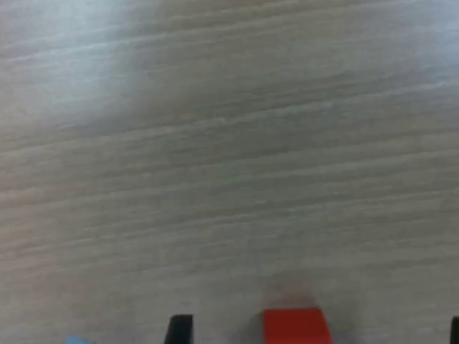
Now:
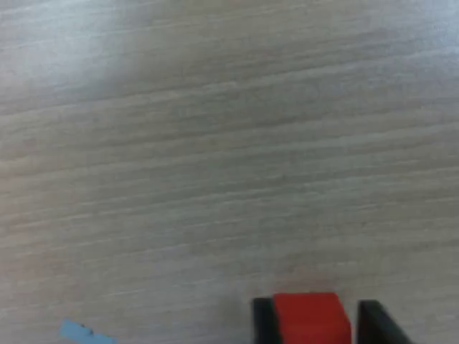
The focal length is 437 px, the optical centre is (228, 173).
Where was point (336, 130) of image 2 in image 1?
[315, 160]
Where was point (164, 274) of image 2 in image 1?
[161, 293]
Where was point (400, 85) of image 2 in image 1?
[372, 119]
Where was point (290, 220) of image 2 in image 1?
[275, 242]
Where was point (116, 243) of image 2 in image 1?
[116, 264]
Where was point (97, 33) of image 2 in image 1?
[99, 76]
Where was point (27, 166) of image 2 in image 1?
[36, 195]
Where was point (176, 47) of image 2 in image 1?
[169, 88]
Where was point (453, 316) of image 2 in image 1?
[428, 329]
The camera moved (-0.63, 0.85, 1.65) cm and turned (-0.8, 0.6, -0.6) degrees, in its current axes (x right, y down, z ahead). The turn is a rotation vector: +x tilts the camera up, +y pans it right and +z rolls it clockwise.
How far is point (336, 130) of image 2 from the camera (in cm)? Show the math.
Same point in image 1: (315, 160)
Lens distortion: small
Without the rotation = (315, 160) rotated by (0.8, -0.6, 0.6) degrees = (310, 155)
Parallax in x = 310 − 336 = -26 px
Pixels from centre = 310 − 228 = 82 px
Depth = (focal length × move right − pixels from centre × move ahead) / parallax = (437 × (-0.63) − 82 × 1.65) / (-26) = (-275.31 − 135.3) / (-26) = -410.61 / (-26) = 15.8 cm
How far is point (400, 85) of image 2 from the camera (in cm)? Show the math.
Same point in image 1: (372, 119)
Lens distortion: small
Without the rotation = (372, 119) rotated by (0.8, -0.6, 0.6) degrees = (368, 114)
Parallax in x = 368 − 400 = -32 px
Pixels from centre = 368 − 228 = 140 px
Depth = (focal length × move right − pixels from centre × move ahead) / parallax = (437 × (-0.63) − 140 × 1.65) / (-32) = (-275.31 − 231) / (-32) = -506.31 / (-32) = 15.8 cm
